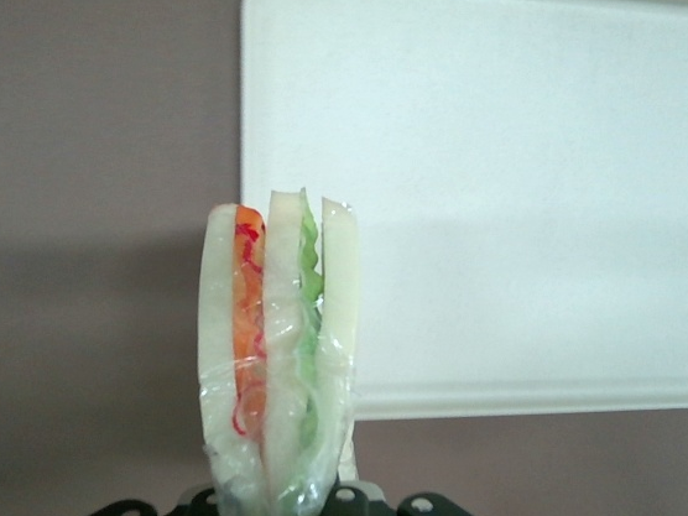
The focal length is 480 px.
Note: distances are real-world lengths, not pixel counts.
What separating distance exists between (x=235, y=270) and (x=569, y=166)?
250 mm

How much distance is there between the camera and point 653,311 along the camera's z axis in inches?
12.75

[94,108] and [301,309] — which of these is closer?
[301,309]

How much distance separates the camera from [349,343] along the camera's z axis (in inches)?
5.07

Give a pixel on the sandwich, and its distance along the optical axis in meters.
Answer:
(279,365), 0.120 meters

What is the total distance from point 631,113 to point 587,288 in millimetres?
116

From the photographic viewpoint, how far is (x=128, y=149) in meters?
0.270

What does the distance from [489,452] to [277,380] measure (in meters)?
0.254

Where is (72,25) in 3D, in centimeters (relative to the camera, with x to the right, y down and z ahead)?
(-14.4, -12.3, 26.0)

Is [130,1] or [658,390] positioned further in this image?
[658,390]

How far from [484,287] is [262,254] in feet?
0.668

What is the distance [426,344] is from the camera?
1.000ft

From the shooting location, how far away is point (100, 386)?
28.4 cm

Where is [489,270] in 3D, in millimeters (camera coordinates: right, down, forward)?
(93, 8, 304)

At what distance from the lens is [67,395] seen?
282 mm

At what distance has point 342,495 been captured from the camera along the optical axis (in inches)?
4.45

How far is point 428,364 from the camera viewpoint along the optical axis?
0.307 m

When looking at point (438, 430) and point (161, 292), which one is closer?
point (161, 292)
